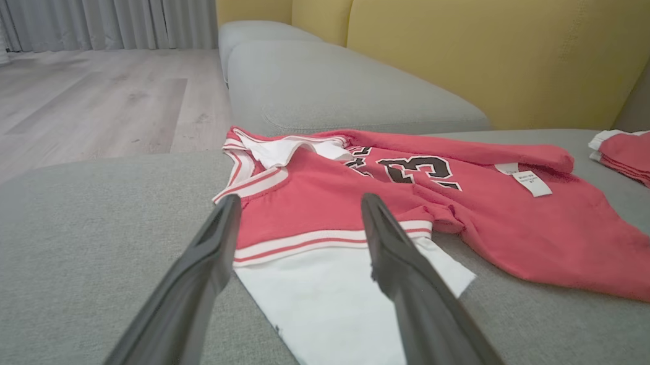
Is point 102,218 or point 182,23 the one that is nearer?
point 102,218

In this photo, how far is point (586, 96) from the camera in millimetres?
695

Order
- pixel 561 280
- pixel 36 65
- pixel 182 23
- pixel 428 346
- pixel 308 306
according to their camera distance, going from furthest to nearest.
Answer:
1. pixel 182 23
2. pixel 36 65
3. pixel 561 280
4. pixel 308 306
5. pixel 428 346

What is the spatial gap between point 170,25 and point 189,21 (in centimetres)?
19.9

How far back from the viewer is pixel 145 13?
2.83m

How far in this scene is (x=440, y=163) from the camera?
14.12 inches

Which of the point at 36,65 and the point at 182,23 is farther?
the point at 182,23

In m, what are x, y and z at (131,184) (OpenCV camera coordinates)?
(-0.205, 0.002, 0.303)

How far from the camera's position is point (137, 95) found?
1.69 metres

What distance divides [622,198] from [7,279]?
57.4 cm

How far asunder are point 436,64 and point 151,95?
62.00 inches

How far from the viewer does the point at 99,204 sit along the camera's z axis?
0.880ft

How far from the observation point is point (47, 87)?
1.70 metres

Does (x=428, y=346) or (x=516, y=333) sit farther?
(x=516, y=333)

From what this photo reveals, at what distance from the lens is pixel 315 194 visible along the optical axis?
29.1cm

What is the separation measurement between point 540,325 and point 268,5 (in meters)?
2.78

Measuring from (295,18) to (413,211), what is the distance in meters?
2.54

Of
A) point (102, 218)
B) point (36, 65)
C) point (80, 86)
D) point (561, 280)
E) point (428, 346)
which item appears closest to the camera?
point (428, 346)

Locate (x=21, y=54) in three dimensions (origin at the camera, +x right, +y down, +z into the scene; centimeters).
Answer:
(-288.5, -123.3, 252.9)

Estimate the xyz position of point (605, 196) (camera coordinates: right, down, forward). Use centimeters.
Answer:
(27.8, 1.4, 31.1)

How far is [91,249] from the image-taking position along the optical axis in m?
0.22

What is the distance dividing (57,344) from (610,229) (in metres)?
0.43

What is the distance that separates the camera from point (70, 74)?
1972mm
